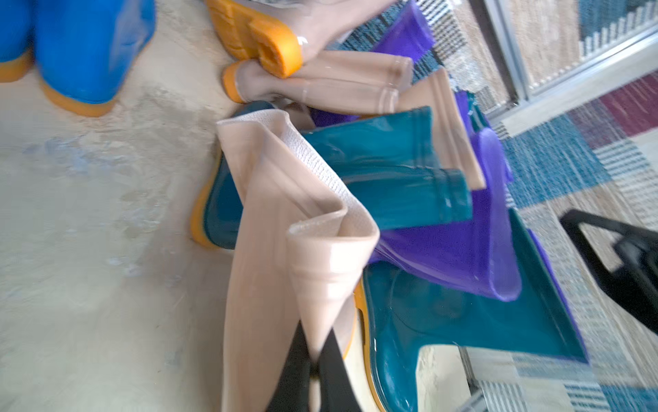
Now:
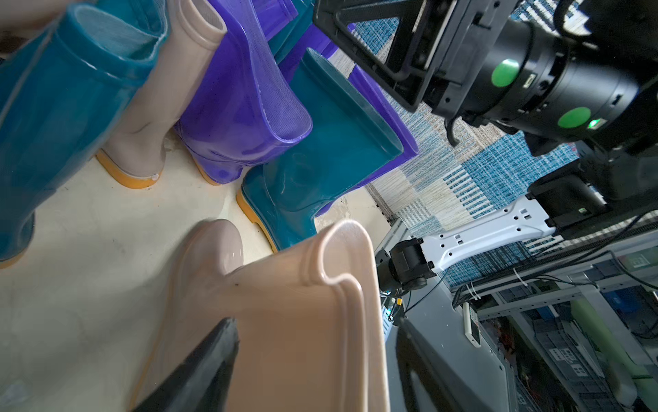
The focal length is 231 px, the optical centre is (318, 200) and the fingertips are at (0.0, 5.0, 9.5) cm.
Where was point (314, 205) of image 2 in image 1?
[435, 338]
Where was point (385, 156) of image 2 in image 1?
[560, 349]
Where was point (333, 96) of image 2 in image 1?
[523, 259]
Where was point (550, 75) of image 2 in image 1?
out of view
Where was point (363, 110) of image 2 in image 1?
[554, 290]
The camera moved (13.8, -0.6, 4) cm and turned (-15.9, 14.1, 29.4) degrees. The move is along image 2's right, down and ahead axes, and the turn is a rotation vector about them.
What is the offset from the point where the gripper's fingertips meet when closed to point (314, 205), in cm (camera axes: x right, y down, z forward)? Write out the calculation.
Same point in image 1: (435, 338)
Lens distortion: small
Without the rotation = (435, 338) rotated by (15.9, -14.1, -29.4) degrees = (394, 208)
Disparity in x = 394 − 314 = 80 px
Pixels from centre = 394 − 318 = 76 px
Depth = (focal length × move right − pixels from centre × move ahead) ÷ disparity = (231 × 13.8 − 76 × 4) ÷ 80 = (3187.8 − 304) ÷ 80 = 2883.8 ÷ 80 = 36.0 cm
Right of the camera = (x − centre x) × depth ÷ focal length = (314 − 318) × 36.0 ÷ 231 = -0.6 cm
Down from the camera = (y − centre y) × depth ÷ focal length = (205 − 200) × 36.0 ÷ 231 = 0.8 cm
Offset = (right, down, depth) − fingertips = (-0.6, 0.8, 36.0) − (0.0, 5.0, 9.5) = (-0.6, -4.2, 26.5) cm
Would closing now pinch that exact spot? no
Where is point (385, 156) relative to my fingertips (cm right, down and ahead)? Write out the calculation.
Same point in image 1: (560, 349)
Lens distortion: small
Without the rotation = (560, 349) rotated by (15.9, -14.1, -29.4) degrees = (472, 165)
Disparity in x = 472 − 385 = 87 px
Pixels from centre = 472 − 318 = 154 px
Depth = (focal length × move right − pixels from centre × move ahead) ÷ disparity = (231 × 13.8 − 154 × 4) ÷ 87 = (3187.8 − 616) ÷ 87 = 2571.8 ÷ 87 = 29.6 cm
Right of the camera ≈ 8.6 cm
Down from the camera ≈ -5.3 cm
Offset = (right, down, depth) − fingertips = (8.6, -5.3, 29.6) − (0.0, 5.0, 9.5) = (8.6, -10.3, 20.1) cm
Would closing now pinch that exact spot? no
